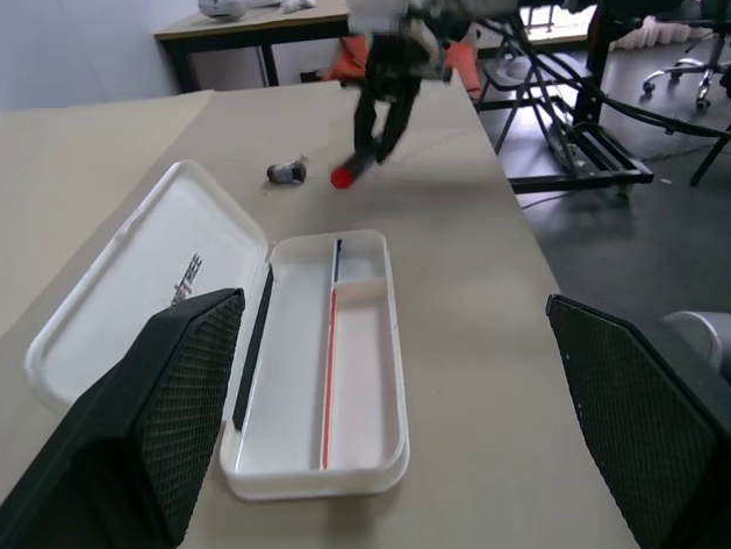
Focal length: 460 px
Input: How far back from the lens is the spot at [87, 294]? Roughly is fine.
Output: About 20 cm.
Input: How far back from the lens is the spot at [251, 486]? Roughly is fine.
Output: About 20 cm.
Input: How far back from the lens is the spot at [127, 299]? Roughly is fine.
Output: About 21 cm.
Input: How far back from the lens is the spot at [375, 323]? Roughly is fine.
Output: About 28 cm.
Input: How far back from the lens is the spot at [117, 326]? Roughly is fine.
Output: About 20 cm.
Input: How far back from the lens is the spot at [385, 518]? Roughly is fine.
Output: About 19 cm.
